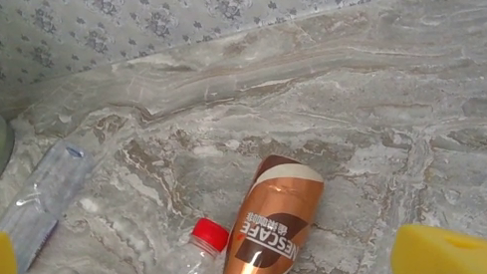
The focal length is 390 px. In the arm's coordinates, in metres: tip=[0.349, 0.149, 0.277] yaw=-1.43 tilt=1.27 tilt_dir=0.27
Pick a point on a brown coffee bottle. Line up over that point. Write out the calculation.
Brown coffee bottle: pixel (267, 254)
Where the gripper would land: below the image
Offset right in the image ≈ -0.033 m
Offset up in the image ≈ 0.088 m
Image right, in the arm's axes = (cos(yaw), sin(yaw)) = (cos(-1.43), sin(-1.43)) = (0.140, -0.990)
Image up, in the arm's axes = (-sin(yaw), cos(yaw)) = (0.990, 0.140)
Move = offset right × image right + offset up × image up = -0.033 × (0.140, -0.990) + 0.088 × (0.990, 0.140) = (0.082, 0.045) m
Target = tip + move = (0.349, 0.149) + (0.082, 0.045) = (0.431, 0.194) m
Length of the move = √(0.082² + 0.045²) = 0.094 m
Lined up to begin with (within 0.02 m)? 0.094 ≥ 0.02, so no
